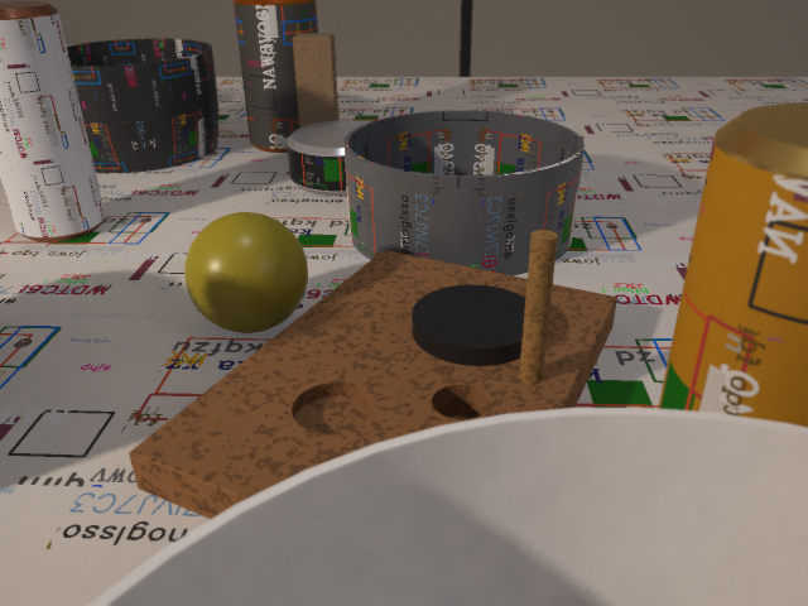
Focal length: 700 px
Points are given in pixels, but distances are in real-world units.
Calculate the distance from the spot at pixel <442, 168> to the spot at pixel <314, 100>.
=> around 133 millimetres
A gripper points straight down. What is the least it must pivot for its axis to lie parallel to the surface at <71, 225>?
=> around 0 deg
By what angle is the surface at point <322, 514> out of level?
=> around 84 deg
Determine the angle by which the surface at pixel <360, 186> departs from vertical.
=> around 1 deg
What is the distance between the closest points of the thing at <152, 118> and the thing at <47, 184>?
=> around 79 millimetres
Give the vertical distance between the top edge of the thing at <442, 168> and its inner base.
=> around 56 millimetres
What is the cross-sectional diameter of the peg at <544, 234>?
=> around 9 millimetres
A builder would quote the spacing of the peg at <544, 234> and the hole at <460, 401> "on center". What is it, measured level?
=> around 32 millimetres
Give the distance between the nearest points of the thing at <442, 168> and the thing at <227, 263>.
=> around 60 millimetres
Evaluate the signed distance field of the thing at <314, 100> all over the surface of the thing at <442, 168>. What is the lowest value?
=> around 106 millimetres
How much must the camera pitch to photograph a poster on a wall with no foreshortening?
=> around 29 deg
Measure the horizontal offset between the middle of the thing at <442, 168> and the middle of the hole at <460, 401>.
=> around 202 millimetres
